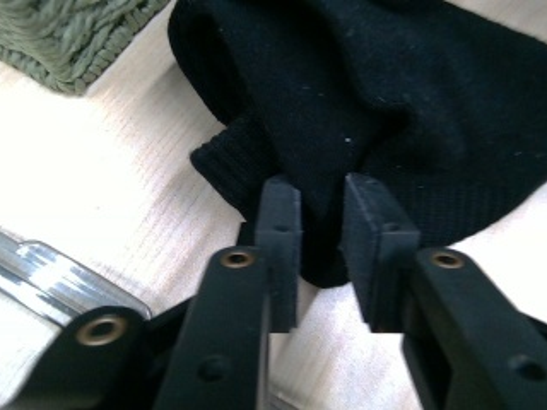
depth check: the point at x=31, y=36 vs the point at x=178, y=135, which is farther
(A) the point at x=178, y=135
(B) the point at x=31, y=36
(A) the point at x=178, y=135
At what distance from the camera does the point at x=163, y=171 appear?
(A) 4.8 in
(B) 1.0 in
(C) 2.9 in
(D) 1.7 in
(A) 4.8 in
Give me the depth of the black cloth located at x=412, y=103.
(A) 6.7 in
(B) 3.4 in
(B) 3.4 in
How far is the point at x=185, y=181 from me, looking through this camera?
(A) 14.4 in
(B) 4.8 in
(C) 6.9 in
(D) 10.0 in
(B) 4.8 in
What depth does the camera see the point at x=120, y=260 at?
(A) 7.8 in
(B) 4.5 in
(B) 4.5 in
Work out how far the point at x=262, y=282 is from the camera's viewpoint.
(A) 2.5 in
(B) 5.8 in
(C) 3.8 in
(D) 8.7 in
(A) 2.5 in
